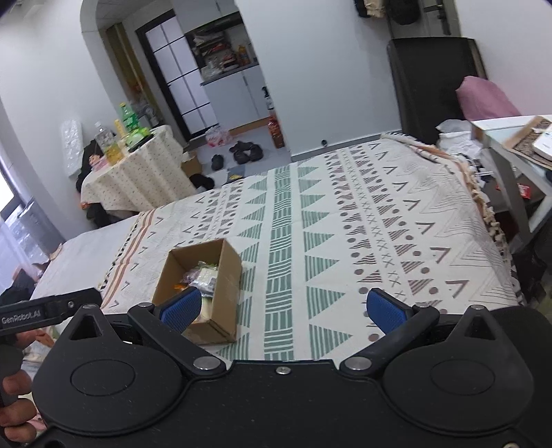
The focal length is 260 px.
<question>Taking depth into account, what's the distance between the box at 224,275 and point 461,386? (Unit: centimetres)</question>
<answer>Around 45.2 cm, point to point.</answer>
